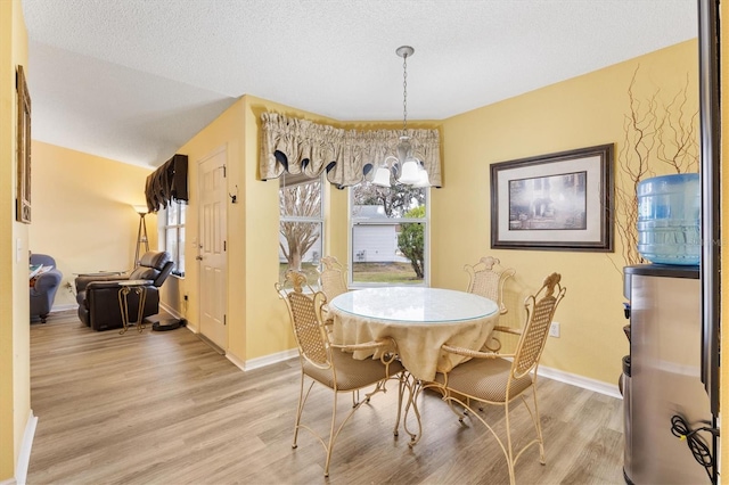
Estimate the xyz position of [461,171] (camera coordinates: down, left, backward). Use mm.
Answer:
(-724, -991, -3430)

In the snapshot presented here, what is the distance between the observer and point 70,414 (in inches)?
88.0

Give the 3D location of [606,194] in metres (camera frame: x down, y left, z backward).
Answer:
(-0.36, -1.81, -2.52)

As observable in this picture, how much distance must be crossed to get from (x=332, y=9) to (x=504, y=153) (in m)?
1.96

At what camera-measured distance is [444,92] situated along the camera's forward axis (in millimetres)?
2973

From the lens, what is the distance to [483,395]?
1.61m

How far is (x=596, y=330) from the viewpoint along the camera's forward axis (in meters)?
2.59

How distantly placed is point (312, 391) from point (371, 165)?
2.20m

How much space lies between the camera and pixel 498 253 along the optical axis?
316 centimetres

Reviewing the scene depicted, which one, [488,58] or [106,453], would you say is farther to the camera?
[488,58]

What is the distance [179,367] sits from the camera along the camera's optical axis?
3.08 meters

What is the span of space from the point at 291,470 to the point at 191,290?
328 centimetres

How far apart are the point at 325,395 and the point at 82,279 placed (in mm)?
4697

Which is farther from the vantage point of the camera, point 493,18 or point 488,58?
point 488,58

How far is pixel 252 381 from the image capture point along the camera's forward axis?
9.11 feet

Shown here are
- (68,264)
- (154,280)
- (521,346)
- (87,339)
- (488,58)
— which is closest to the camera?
(521,346)

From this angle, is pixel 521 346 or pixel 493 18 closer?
pixel 521 346

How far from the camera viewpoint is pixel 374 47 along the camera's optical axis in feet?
7.49

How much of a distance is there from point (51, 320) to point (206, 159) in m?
3.50

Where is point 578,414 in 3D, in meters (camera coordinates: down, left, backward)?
(1.14, -1.41, -2.22)

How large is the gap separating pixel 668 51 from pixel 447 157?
70.0 inches

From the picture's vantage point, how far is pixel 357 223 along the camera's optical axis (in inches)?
148

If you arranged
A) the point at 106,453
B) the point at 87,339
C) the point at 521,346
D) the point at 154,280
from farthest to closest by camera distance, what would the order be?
1. the point at 154,280
2. the point at 87,339
3. the point at 106,453
4. the point at 521,346
